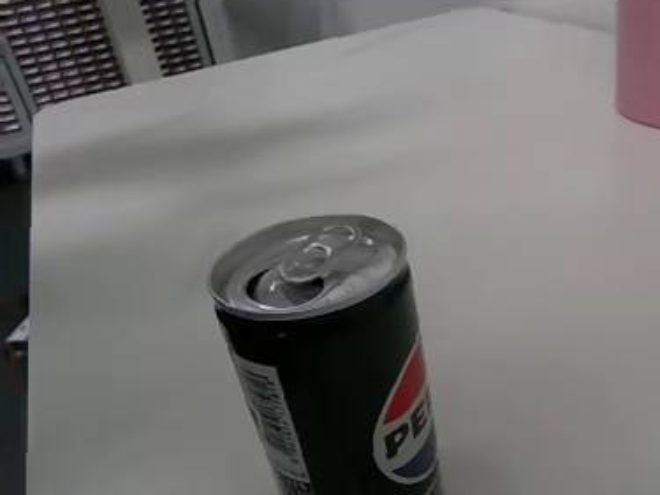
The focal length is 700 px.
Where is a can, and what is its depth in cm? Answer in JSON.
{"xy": [333, 397], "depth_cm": 17.4}
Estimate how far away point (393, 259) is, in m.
0.176
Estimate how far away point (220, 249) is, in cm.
42.9
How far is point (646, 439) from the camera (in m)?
0.254
